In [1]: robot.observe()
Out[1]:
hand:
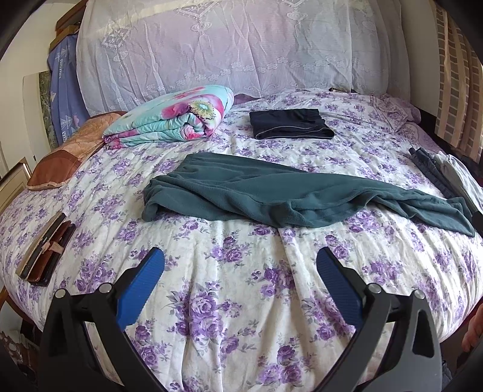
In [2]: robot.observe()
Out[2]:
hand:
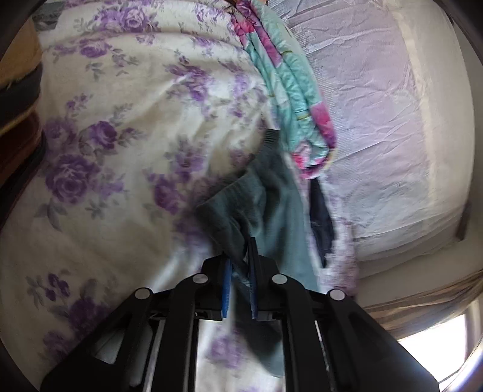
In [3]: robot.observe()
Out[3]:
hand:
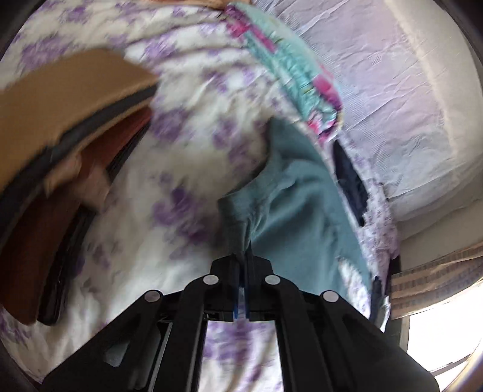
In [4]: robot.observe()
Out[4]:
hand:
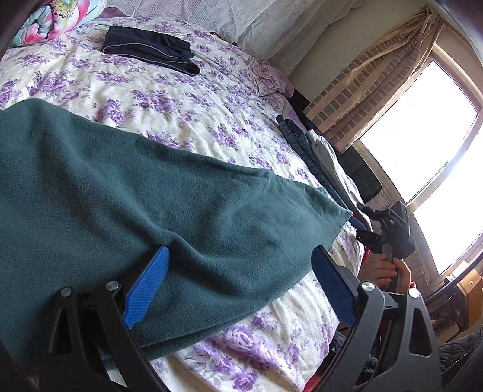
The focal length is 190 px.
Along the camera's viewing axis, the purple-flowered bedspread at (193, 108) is 25.5 cm out.
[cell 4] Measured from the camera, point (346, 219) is 34.4 cm away.
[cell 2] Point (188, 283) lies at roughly 7.2 cm from the camera.
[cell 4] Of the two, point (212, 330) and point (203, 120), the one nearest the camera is point (212, 330).
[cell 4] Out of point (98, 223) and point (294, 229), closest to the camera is point (98, 223).
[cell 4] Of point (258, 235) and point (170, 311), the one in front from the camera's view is point (170, 311).
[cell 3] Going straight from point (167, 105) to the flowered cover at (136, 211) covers 9.4 cm.
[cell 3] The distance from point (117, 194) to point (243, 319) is 11.6 cm.
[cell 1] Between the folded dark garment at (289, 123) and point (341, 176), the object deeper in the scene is the folded dark garment at (289, 123).
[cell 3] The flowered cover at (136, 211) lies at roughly 8.8 cm from the camera.
